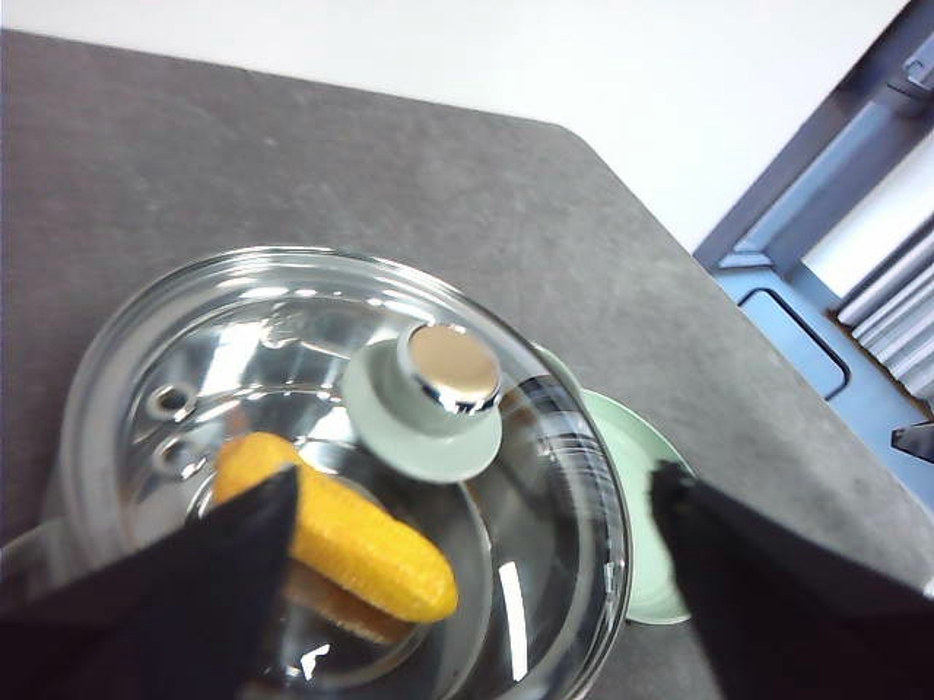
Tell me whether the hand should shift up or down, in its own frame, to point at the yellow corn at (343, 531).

Down.

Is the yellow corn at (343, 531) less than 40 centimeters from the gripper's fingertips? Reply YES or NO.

YES.

